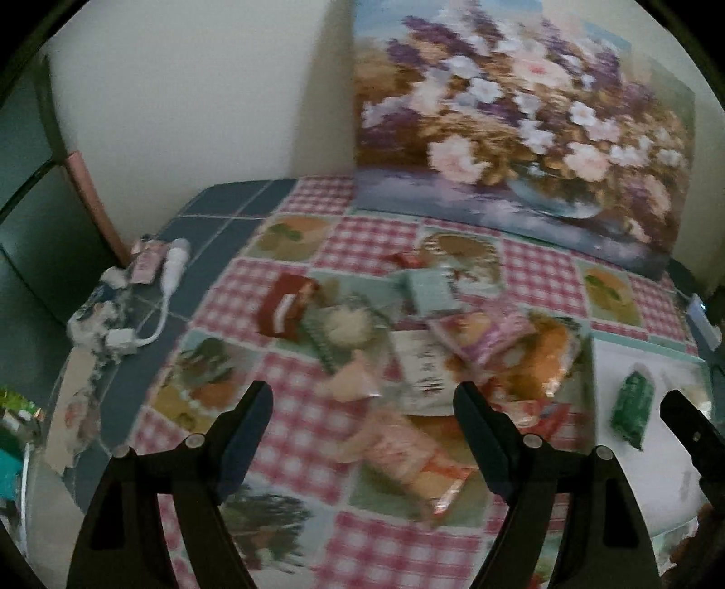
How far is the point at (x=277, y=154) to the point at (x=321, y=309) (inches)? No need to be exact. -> 16 inches
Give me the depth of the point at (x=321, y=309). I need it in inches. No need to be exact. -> 12 inches
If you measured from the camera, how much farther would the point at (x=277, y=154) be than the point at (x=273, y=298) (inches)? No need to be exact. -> 8 inches
